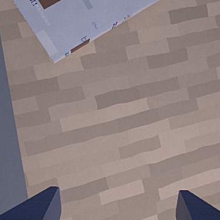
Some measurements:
> From where this photo was taken, how far away is the surface at x=126, y=39? No need to be exact.
Roughly 29 centimeters from the viewpoint.
> What's the camera's distance to the surface at x=216, y=99? No need to be exact.
That's 31 centimeters.
> what is distance between the surface at x=17, y=30 and the surface at x=159, y=100
No need to be exact.
~18 centimeters
> Is the surface at x=101, y=56 more than 54 centimeters from where the picture was taken?
No
> Give the depth of the surface at x=121, y=63 relative to the camera. No need to be exact.
29 centimeters.
> Distance between the surface at x=126, y=39 and the surface at x=22, y=30 please
No need to be exact.
Around 12 centimeters, point to point.
